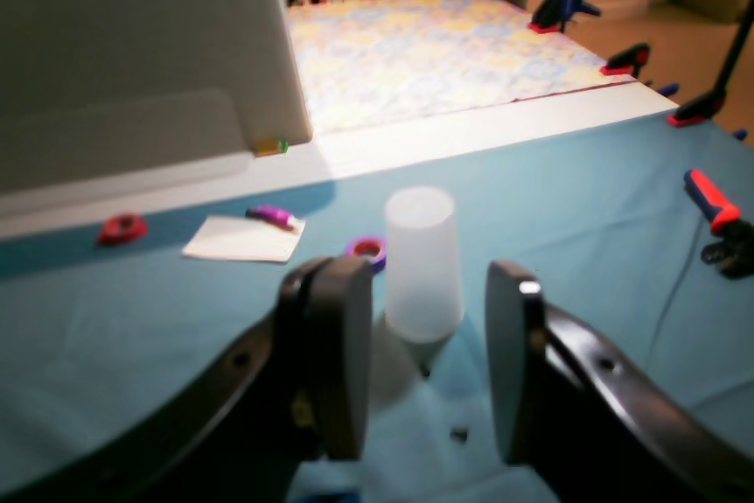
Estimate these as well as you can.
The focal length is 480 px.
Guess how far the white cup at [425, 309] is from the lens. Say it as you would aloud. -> forty-five centimetres
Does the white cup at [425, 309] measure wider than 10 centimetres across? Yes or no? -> no
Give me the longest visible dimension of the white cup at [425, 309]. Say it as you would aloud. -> fifteen centimetres
